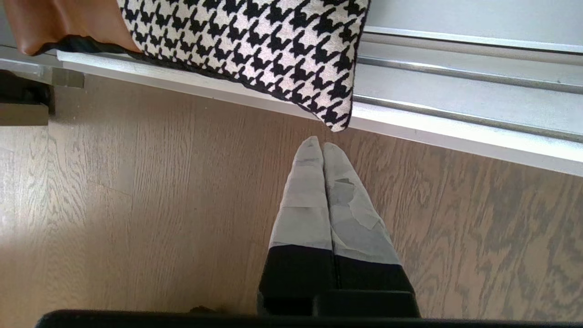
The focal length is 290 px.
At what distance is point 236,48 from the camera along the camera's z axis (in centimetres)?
23.9

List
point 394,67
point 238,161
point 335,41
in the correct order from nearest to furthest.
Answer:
point 335,41 → point 394,67 → point 238,161

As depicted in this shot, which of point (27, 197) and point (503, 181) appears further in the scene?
point (27, 197)

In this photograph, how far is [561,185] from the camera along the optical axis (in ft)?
1.038

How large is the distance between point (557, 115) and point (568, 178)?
0.106 meters

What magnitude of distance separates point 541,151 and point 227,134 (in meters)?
0.382

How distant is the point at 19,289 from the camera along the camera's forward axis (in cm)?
77.4

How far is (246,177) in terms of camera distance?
0.455 m

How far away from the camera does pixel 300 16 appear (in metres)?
0.208

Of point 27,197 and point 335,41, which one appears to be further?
point 27,197

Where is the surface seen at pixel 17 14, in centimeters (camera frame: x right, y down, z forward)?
(-30.7, -16.7, 32.6)

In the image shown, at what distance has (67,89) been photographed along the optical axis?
22.06 inches

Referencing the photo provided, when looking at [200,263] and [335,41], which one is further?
[200,263]

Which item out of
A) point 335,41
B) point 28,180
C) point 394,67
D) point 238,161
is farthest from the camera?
point 28,180

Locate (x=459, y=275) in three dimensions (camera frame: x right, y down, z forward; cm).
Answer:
(21.0, 14.1, 36.7)

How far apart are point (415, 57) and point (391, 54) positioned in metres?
0.023

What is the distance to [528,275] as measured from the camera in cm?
34.0

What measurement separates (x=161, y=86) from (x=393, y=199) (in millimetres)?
365

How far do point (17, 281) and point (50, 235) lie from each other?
248 mm

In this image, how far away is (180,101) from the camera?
47.7 cm

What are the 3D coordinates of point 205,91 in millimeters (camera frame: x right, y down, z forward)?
(-118, -98, 395)

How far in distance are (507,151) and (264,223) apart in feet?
1.062

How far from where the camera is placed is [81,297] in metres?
0.669
